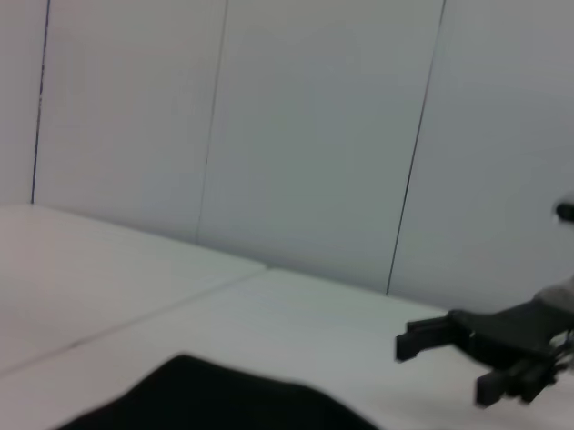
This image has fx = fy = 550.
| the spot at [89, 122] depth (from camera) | 100.5 cm |
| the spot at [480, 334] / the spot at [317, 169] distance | 47.6 cm |
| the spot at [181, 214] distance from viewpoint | 97.0 cm |
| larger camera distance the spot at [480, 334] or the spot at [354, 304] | the spot at [354, 304] |
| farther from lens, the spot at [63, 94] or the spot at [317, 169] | the spot at [63, 94] |
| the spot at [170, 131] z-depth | 95.2 cm |
